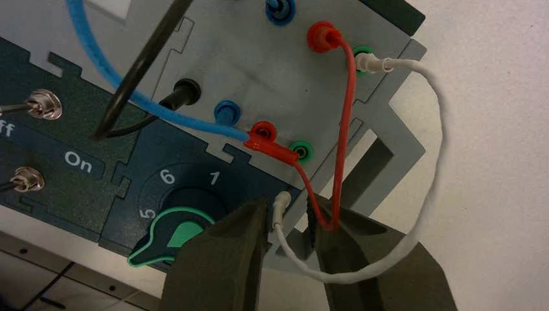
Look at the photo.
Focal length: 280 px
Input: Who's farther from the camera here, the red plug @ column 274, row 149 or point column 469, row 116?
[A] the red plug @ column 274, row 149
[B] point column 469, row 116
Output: B
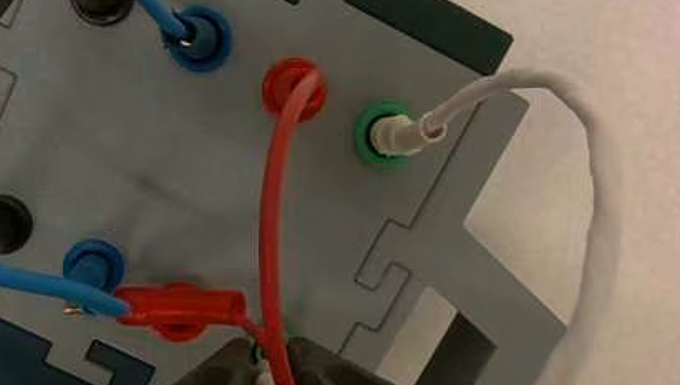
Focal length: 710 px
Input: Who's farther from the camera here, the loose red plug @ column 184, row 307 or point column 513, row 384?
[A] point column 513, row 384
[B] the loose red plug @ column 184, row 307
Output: A
